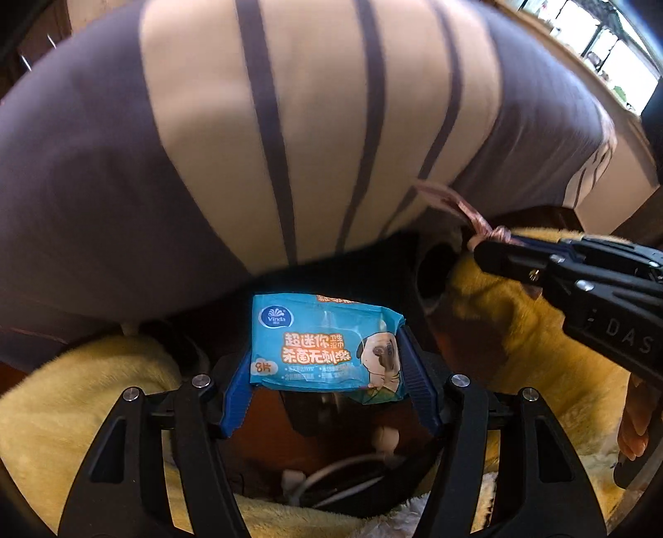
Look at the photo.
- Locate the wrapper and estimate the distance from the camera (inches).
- <460, 206>, 5.3 inches
